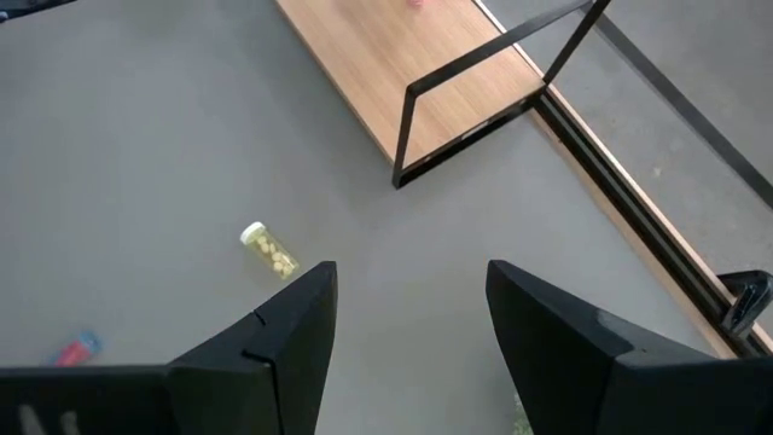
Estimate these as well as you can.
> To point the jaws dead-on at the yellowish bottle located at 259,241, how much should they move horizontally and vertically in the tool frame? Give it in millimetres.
Move 138 mm left and 109 mm down.
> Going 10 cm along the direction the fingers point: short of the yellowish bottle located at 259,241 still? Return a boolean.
True
